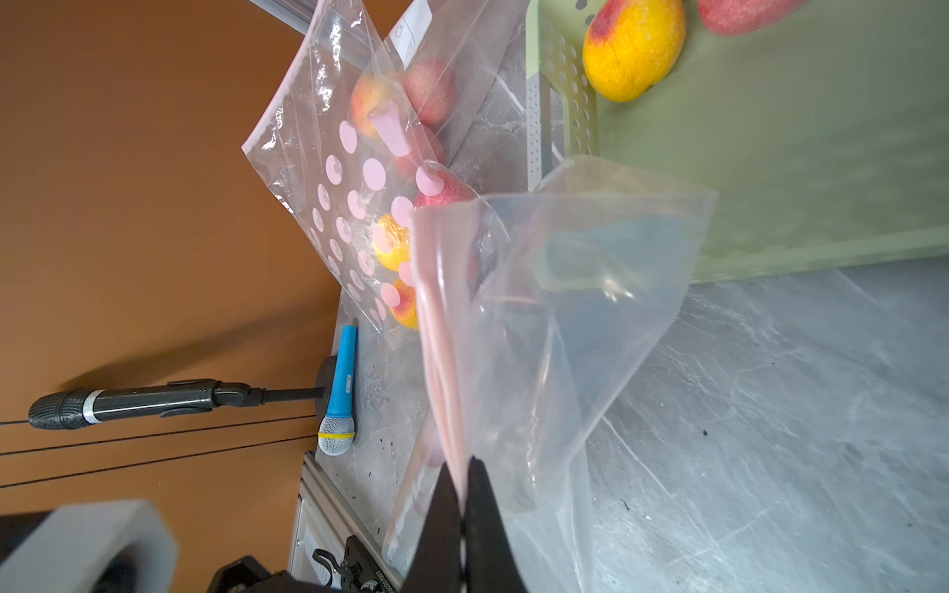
Prompt: In the camera on the hand, the green basket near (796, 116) is how much up or down from the gripper center line? Report lengths in millimetres. Return JSON. Count down as positive.
Response: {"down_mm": -86}

Prompt: Determine the left-right offset of the green basket from the fingertips. Report lengths in millimetres. Return JSON. Use signs: + is right.
Response: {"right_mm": 187}

Prompt: Find the distance between the blue toy microphone and the camera. Report lengths in millimetres. Return JSON.
Response: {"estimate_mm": 481}

Prompt: Which way to the blue toy microphone from the tool tip, left or right? Return JSON.
Response: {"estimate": "left"}

Prompt: What depth would a depth sensor at the camera report for the green basket? Report lengths in millimetres. Return JSON.
Response: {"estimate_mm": 188}

